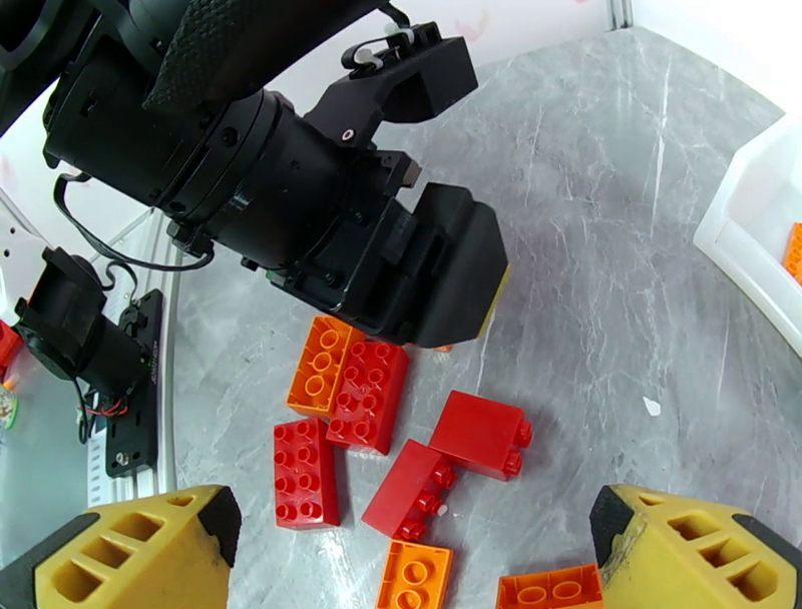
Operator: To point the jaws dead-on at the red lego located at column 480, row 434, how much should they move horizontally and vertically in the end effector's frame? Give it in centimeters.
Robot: right 3.1, then down 5.5
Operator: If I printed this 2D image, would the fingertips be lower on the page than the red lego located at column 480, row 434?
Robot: yes
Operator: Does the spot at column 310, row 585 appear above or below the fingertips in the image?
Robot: below
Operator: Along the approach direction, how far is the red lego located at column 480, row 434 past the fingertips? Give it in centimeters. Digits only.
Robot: 8.4
